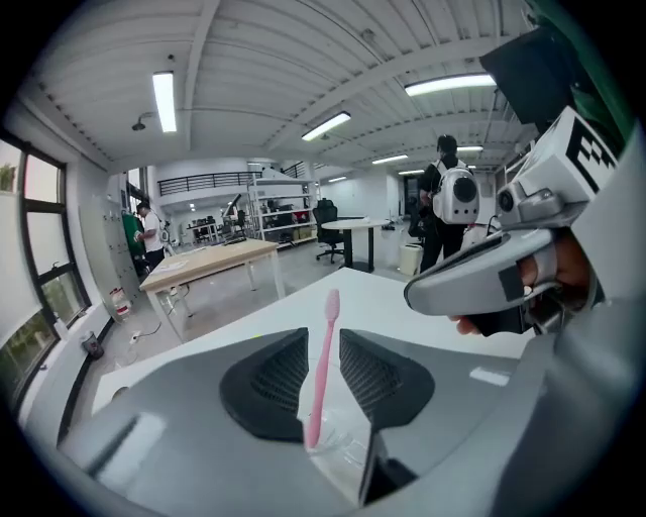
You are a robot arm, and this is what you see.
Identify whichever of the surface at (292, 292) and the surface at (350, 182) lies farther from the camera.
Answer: the surface at (350, 182)
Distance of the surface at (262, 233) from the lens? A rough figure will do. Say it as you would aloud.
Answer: three hundred thirty-six centimetres
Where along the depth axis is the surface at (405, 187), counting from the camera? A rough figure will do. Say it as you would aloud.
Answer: five hundred nineteen centimetres
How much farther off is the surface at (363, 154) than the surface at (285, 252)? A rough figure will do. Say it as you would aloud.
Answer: ninety-one centimetres
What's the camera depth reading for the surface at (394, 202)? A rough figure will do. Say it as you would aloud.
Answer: five hundred twenty-eight centimetres
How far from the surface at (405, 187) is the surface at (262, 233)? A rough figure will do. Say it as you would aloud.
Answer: five hundred forty-two centimetres
